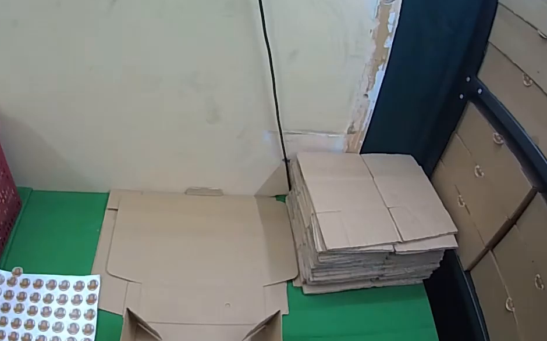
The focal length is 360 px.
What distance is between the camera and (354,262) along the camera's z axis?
82.1 cm

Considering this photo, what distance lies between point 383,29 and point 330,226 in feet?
1.509

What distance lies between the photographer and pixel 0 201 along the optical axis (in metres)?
0.718

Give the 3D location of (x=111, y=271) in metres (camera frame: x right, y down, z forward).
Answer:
(-0.389, 0.251, 0.785)

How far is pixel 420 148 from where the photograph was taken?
95.5cm

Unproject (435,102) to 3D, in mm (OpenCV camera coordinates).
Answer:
(436, -174, 858)

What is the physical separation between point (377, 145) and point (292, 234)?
34.4cm

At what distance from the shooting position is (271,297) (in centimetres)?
83.2

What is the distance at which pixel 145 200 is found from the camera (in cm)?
97.0

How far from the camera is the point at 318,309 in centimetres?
82.7

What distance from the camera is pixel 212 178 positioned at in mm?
1008

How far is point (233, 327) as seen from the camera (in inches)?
29.91

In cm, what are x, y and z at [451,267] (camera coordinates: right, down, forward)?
(49.9, 24.2, 85.6)

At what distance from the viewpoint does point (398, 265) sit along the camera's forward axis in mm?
863
